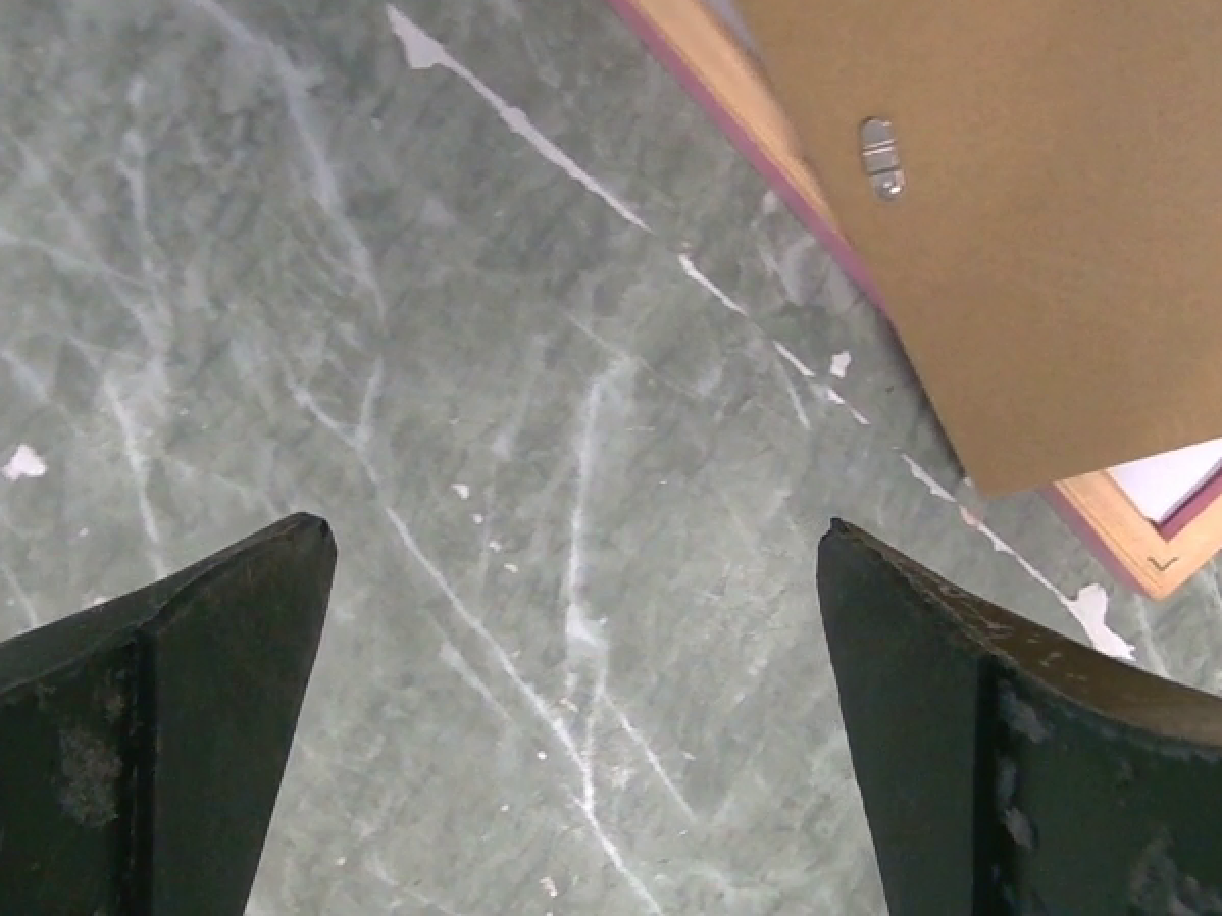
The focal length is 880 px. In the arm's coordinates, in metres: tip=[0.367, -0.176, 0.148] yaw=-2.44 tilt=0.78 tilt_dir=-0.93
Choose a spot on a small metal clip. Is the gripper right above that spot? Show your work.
Small metal clip: at (880, 162)
Spot straight below the gripper: (563, 441)
Gap right in the image ≈ 0.087 m
Gap up in the image ≈ 0.083 m
Image right, in the arm's axes = (cos(yaw), sin(yaw)) = (cos(-2.44), sin(-2.44)) = (-0.764, -0.645)
Image up, in the arm's axes = (-sin(yaw), cos(yaw)) = (0.645, -0.764)
Move = gap right × image right + gap up × image up = 0.087 × (-0.764, -0.645) + 0.083 × (0.645, -0.764) = (-0.013, -0.120) m
Target = tip + move = (0.367, -0.176) + (-0.013, -0.120) = (0.354, -0.296) m
Distance to move = √((-0.013)² + (-0.120)²) = 0.121 m
Lined up (within 0.02 m)? 0.121 ≥ 0.02, so no
